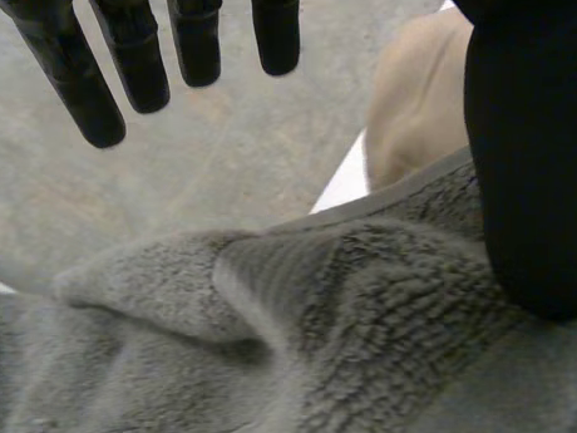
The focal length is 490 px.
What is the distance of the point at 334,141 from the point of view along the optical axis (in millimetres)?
530

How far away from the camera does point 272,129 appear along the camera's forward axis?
0.52 m

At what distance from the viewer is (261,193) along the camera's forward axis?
518mm

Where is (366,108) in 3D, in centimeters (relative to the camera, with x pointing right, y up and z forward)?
(8.4, 11.5, 53.4)

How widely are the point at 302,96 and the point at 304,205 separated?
114 millimetres

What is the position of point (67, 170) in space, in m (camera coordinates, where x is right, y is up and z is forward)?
(-0.215, 0.045, 0.477)

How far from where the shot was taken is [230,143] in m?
0.51

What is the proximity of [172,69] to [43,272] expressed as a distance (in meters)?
0.24

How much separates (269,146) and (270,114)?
32 mm

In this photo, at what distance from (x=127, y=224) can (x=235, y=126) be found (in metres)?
0.15

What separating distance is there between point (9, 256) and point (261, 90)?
0.30 metres

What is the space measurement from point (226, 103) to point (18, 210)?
0.746ft

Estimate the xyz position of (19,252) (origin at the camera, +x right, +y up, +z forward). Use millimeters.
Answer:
(-262, -35, 473)

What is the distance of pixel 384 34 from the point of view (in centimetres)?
53.2

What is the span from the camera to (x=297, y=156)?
52.3 centimetres

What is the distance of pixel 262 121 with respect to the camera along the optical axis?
1.680 ft

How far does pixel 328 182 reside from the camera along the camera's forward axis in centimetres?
53.1

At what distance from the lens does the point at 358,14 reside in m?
0.52
